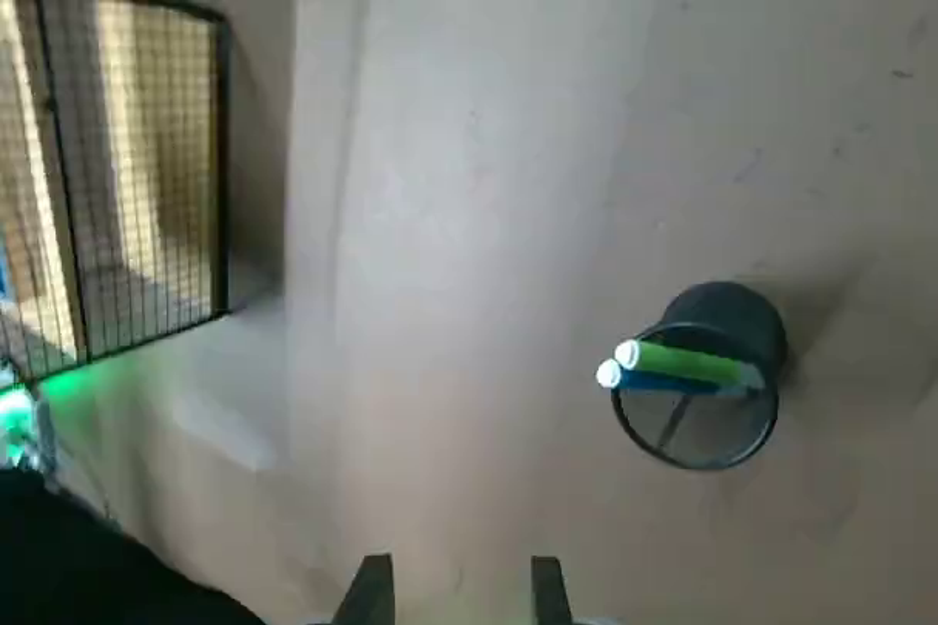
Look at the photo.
Report the horizontal and vertical correction that brings the gripper in line with the cup near (741, 324). (in cm) Digits only. Positive means right and down.

14.8, -6.0

How far ahead of the fingertips, along the approach axis, is the cup near (741, 324) (cm)? Digits only.

19.4

